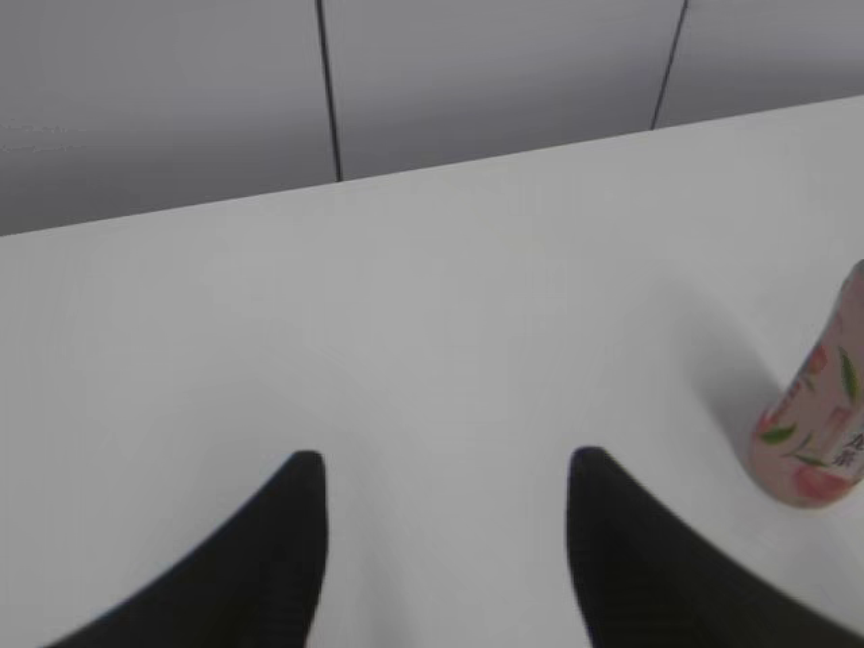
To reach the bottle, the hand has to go right.
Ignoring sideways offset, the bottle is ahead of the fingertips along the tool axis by 24 cm.
